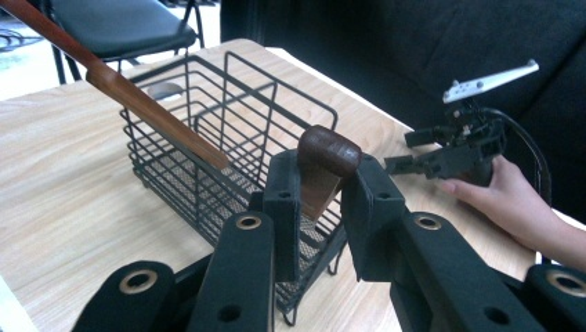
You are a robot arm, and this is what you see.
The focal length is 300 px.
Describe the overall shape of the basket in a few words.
Rectangular, with an open top
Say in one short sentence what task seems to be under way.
A gripper seems to be putting a wooden utensil into a basket or taking it out.
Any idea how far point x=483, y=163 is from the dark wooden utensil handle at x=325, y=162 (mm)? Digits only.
324
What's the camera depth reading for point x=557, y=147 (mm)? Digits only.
971
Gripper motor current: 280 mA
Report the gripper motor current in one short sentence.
The gripper motor current is 280 mA.
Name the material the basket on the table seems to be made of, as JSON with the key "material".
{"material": "metal wire"}
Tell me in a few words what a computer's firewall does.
Filters network traffic
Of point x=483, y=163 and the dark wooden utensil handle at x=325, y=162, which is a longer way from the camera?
point x=483, y=163
